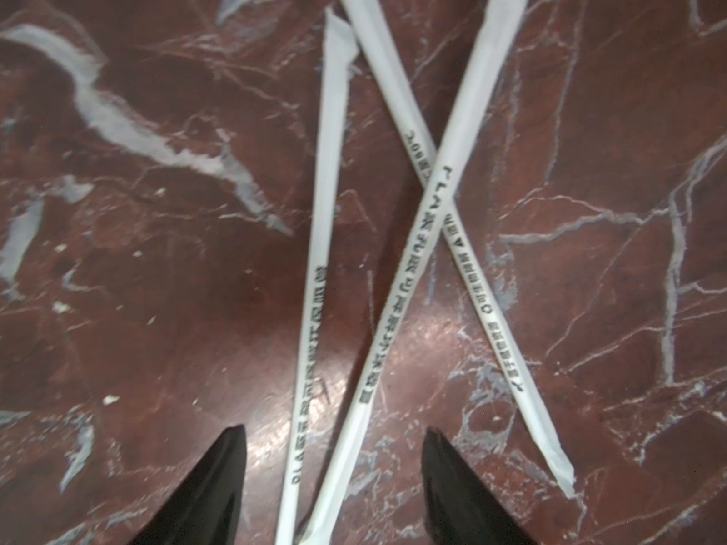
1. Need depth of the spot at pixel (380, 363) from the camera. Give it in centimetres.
Around 13.0 centimetres.
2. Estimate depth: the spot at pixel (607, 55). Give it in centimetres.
It's 12.8 centimetres away.
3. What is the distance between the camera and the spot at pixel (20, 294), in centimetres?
The camera is 10.4 centimetres from the spot at pixel (20, 294).
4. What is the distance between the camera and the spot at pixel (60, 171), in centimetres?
The camera is 10.0 centimetres from the spot at pixel (60, 171).
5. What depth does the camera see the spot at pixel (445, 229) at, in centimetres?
Maybe 12.8 centimetres.
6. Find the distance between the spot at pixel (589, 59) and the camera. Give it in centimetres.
That's 12.7 centimetres.
